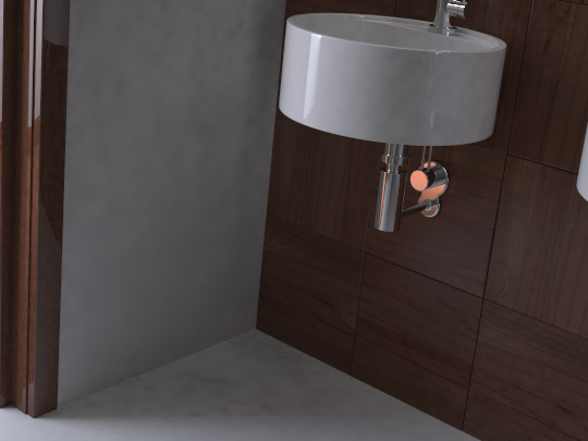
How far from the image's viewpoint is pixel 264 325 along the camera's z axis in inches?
98.4

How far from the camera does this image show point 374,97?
1.64 metres

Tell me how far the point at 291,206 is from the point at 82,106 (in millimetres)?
645

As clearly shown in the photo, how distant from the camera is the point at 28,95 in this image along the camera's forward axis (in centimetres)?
183

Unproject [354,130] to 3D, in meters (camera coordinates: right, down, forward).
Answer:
(0.10, -0.16, 1.67)

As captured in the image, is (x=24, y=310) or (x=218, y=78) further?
(x=218, y=78)

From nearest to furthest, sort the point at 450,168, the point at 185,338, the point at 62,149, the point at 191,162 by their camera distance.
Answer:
the point at 62,149 < the point at 450,168 < the point at 191,162 < the point at 185,338

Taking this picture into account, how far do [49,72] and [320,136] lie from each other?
2.25 feet

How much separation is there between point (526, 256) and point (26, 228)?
3.27 feet

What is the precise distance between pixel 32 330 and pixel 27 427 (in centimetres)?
20

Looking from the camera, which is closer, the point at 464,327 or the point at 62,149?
the point at 62,149

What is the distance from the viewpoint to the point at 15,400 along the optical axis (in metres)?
2.07

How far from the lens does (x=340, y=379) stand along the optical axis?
231cm

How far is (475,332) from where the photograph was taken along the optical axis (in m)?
2.07

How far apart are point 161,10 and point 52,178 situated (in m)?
0.41

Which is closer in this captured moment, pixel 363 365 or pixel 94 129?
pixel 94 129

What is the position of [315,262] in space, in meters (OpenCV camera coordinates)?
(0.05, 0.10, 2.34)

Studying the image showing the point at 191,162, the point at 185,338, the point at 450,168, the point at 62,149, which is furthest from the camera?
the point at 185,338

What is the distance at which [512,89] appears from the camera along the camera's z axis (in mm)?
1892

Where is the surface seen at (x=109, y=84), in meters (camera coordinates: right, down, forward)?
(-0.37, -0.27, 1.93)

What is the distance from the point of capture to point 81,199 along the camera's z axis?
1961mm

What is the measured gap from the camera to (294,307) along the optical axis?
2.41m

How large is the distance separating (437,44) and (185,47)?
54 cm
